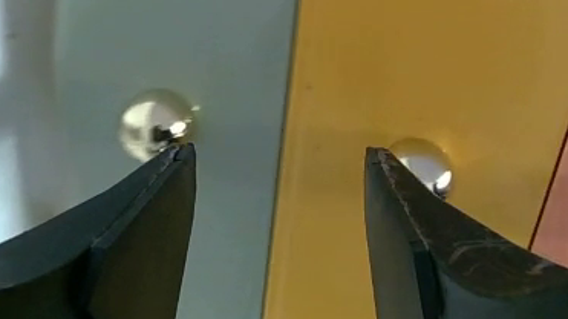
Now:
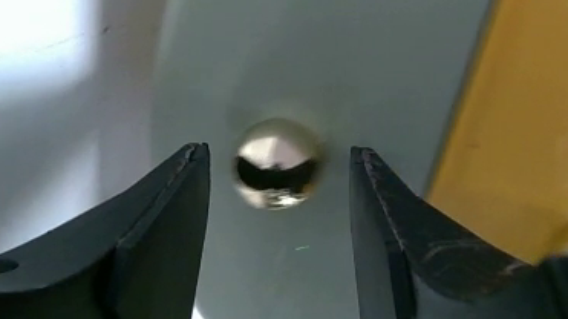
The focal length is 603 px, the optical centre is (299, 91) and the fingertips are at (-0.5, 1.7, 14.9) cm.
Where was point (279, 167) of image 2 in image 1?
[158, 127]
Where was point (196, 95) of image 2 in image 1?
[86, 76]
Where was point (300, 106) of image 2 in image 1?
[169, 74]
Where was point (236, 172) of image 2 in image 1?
[122, 135]
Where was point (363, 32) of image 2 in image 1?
[207, 5]
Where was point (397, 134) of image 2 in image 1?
[249, 86]
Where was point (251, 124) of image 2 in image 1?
[132, 96]
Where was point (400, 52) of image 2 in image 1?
[238, 18]
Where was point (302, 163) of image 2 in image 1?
[177, 121]
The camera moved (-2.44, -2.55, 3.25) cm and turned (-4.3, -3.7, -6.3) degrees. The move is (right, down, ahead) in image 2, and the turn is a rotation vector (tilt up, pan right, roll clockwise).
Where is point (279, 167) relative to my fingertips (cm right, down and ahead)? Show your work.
Match in image 1: (158, 127)
Lens distortion: small
Without the rotation = (158, 127) rotated by (4.3, 3.7, 6.3) degrees = (198, 68)
Shift in y = 68 − 167 = -99 px
Pixels from centre = 68 − 91 = -23 px
Depth = (focal length × move down − pixels from centre × move ahead) ÷ shift = (603 × (-2.55) − (-23) × 3.25) ÷ (-99) = (-1537.65 − (-74.75)) ÷ (-99) = -1462.9 ÷ (-99) = 14.8 cm
Right of the camera = (x − centre x) × depth ÷ focal length = (279 − 299) × 14.8 ÷ 603 = -0.5 cm
Down from the camera = (y − centre y) × depth ÷ focal length = (167 − 91) × 14.8 ÷ 603 = 1.9 cm
From the fingertips = (right, down, depth) − fingertips = (-0.5, 1.9, 14.8) − (-0.5, 1.7, 14.9) = (0.0, 0.2, -0.1) cm
Between the fingers? yes
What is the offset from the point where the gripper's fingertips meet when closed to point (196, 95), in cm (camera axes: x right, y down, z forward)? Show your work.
Match in image 1: (86, 76)
Lens distortion: small
Without the rotation = (86, 76) rotated by (4.3, 3.7, 6.3) degrees = (133, 10)
Shift in y = 10 − 95 = -85 px
Pixels from centre = 10 − 91 = -81 px
Depth = (focal length × move down − pixels from centre × move ahead) ÷ shift = (603 × (-2.55) − (-81) × 3.25) ÷ (-85) = (-1537.65 − (-263.25)) ÷ (-85) = -1274.4 ÷ (-85) = 15.0 cm
Right of the camera = (x − centre x) × depth ÷ focal length = (196 − 299) × 15.0 ÷ 603 = -2.6 cm
Down from the camera = (y − centre y) × depth ÷ focal length = (95 − 91) × 15.0 ÷ 603 = 0.1 cm
From the fingertips = (right, down, depth) − fingertips = (-2.6, 0.1, 15.0) − (-0.5, 1.7, 14.9) = (-2.1, -1.6, 0.1) cm
Between the fingers? maybe
